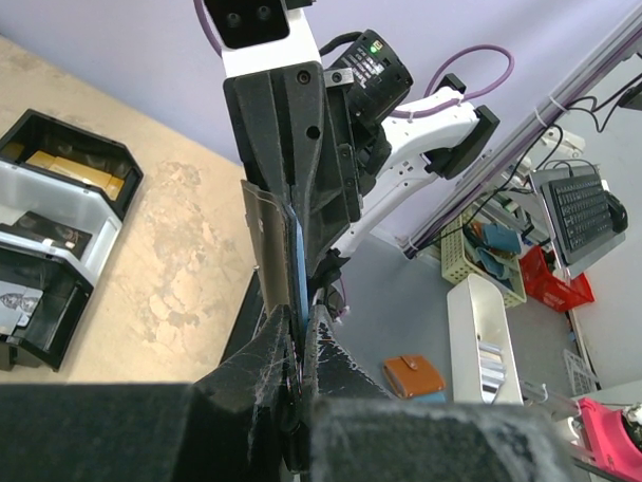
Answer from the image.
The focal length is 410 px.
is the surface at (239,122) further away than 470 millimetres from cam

nope

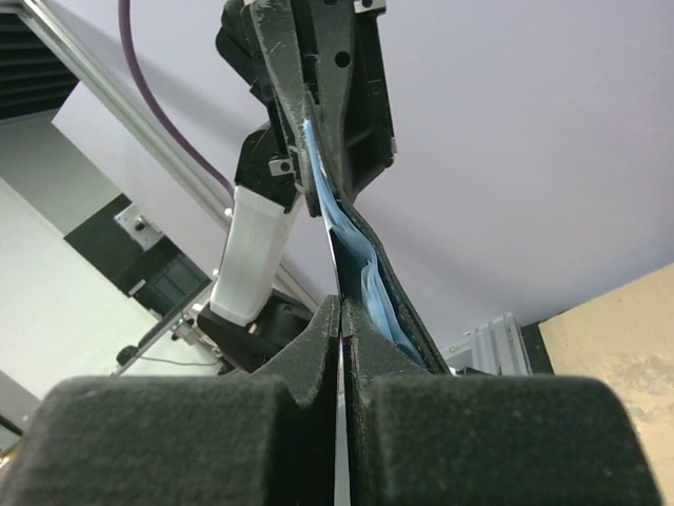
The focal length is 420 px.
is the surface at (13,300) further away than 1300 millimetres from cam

yep

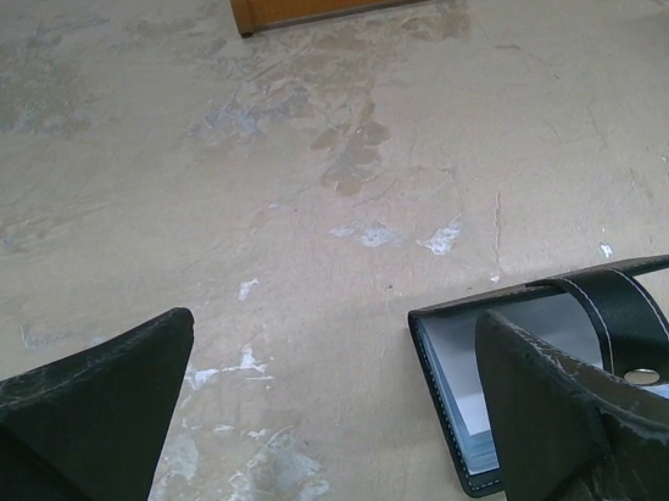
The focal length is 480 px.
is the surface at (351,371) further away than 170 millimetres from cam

yep

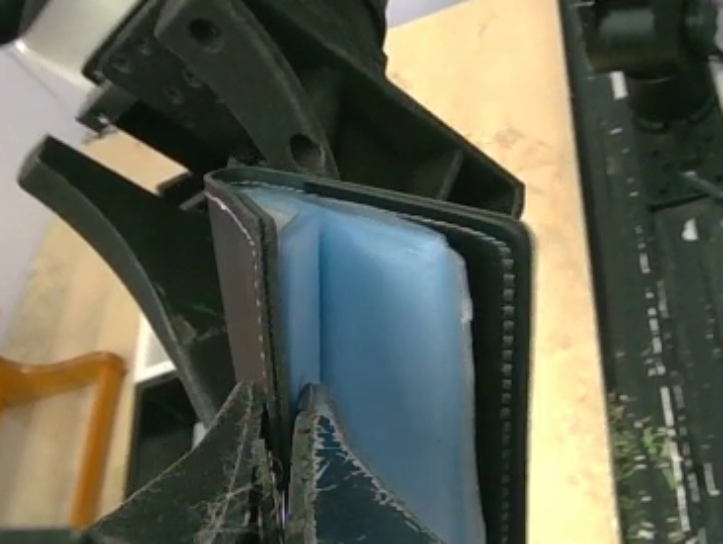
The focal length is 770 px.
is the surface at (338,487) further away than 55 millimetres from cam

yep

